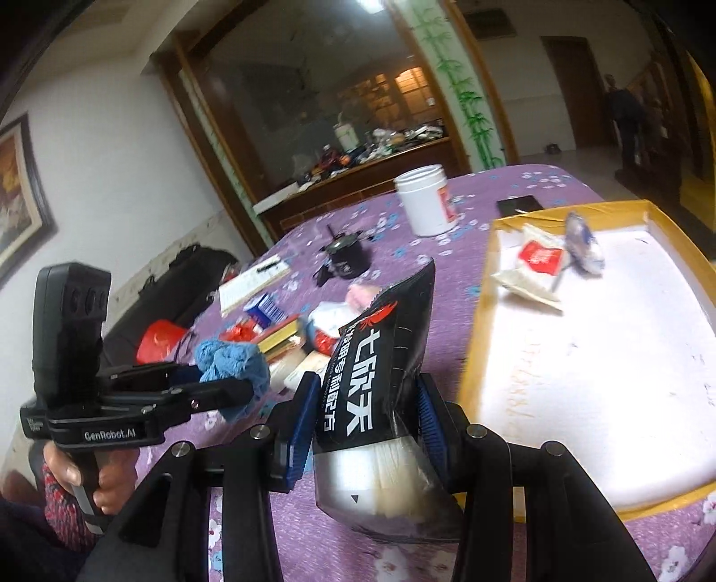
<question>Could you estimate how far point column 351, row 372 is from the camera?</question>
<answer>Roughly 0.105 m.</answer>
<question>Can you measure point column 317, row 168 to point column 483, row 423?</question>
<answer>Roughly 1.621 m.</answer>
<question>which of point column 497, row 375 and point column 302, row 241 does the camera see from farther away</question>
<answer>Point column 302, row 241, it's more distant.</answer>
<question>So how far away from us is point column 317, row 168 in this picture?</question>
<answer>Estimated at 1.461 m.</answer>
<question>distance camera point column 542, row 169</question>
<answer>Maybe 0.518 m.</answer>
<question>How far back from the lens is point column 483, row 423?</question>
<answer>Roughly 0.164 m.</answer>
